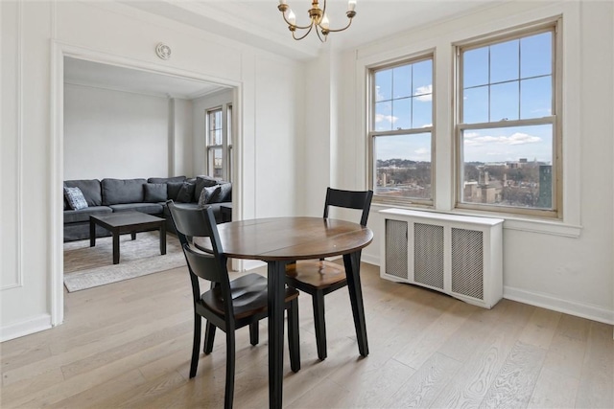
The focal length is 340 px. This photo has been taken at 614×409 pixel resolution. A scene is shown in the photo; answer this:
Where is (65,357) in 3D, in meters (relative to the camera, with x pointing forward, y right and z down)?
(2.03, -1.46, 0.93)

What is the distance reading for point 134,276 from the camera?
3545 millimetres

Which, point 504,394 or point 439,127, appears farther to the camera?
point 439,127

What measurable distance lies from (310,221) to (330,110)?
2.04m

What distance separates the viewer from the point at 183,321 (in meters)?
2.53

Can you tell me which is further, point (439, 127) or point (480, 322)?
point (439, 127)

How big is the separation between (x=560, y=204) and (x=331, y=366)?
2.25 metres

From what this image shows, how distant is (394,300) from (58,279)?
2.64m

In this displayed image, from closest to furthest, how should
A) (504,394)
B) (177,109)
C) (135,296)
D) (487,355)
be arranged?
(504,394), (487,355), (135,296), (177,109)

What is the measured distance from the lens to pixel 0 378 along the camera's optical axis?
72.0 inches

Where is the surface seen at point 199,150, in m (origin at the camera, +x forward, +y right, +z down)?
(7.36, -2.36, -1.18)

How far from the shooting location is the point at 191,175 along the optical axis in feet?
24.7

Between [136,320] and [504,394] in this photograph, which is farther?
[136,320]

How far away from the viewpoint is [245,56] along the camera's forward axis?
3.60 metres

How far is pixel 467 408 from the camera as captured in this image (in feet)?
5.29

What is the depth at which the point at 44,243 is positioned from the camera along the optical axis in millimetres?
2410

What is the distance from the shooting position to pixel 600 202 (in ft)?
8.16

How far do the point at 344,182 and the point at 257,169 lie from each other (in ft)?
3.58

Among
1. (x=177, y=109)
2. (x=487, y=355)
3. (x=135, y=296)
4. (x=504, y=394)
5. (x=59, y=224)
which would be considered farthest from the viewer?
(x=177, y=109)

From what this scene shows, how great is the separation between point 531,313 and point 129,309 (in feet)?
10.6

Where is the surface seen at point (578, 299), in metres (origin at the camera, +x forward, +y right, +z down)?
(2.62, 2.11, 0.74)

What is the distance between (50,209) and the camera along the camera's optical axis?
7.93ft

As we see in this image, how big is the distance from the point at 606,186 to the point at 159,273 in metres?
4.07
